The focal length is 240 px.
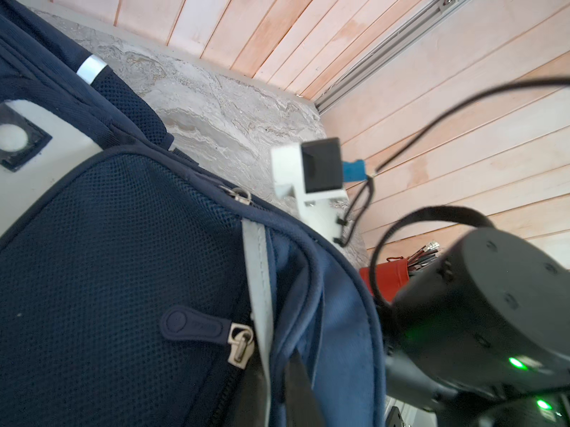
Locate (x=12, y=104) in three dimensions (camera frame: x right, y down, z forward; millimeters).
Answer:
(-172, -64, 144)

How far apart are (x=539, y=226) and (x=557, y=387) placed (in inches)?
24.25

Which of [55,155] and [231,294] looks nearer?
[231,294]

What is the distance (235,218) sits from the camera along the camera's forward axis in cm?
11.4

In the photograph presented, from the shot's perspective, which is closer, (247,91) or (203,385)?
(203,385)

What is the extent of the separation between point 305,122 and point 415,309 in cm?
58.2

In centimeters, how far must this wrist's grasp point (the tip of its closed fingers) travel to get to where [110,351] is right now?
7.9

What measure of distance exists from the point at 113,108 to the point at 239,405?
9.00 inches

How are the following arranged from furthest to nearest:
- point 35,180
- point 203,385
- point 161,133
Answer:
point 161,133, point 35,180, point 203,385

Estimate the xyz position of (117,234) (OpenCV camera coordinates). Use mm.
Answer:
(-95, 11, 131)

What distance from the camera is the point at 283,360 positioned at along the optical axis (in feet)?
0.25

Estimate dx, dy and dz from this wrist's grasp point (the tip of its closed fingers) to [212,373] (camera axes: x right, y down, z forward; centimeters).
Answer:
(-2.7, 1.3, 1.0)

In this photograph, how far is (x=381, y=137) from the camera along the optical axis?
69.8 cm

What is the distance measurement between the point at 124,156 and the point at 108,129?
4.4 centimetres

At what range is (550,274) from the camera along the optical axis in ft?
0.39

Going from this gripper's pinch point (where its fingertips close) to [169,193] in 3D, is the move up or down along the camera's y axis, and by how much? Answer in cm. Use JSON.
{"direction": "up", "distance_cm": 6.4}

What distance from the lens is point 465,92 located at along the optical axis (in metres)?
0.58

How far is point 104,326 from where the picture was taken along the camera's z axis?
111mm

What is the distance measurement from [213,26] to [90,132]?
35.0 centimetres

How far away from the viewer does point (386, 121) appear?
0.69m

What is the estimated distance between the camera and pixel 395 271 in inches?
21.00

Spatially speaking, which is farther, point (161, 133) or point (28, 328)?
point (161, 133)

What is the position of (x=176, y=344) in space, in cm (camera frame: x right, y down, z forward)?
(-5.2, 5.9, 11.1)

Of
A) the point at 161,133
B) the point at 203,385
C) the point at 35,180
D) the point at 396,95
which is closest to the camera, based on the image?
the point at 203,385

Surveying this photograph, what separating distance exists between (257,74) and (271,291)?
0.57m

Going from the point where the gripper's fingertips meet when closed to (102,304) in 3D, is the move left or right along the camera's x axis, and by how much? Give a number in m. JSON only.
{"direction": "left", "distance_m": 0.087}

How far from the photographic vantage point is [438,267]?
0.12 m
